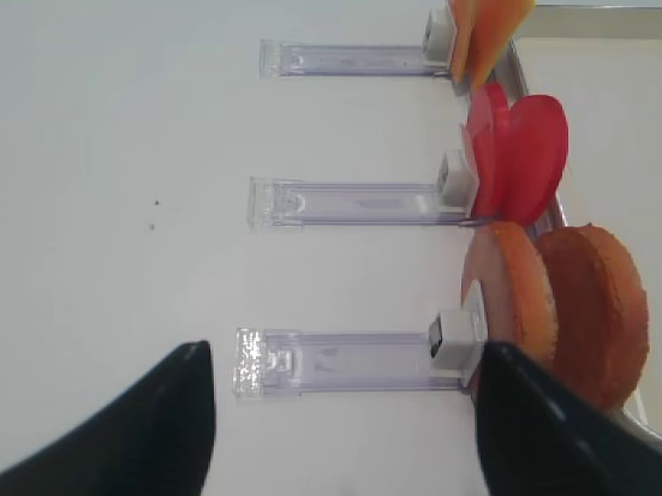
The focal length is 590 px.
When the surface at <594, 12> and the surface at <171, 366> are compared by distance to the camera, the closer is the surface at <171, 366>.
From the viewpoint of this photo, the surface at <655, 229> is 0.388 m away.
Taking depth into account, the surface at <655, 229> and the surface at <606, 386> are 0.181 m apart.
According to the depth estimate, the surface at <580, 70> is 0.476 m from the camera.
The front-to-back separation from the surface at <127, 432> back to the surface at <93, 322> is 0.262 m.
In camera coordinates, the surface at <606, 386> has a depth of 0.253 m.
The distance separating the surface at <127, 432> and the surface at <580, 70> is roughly 0.487 m.
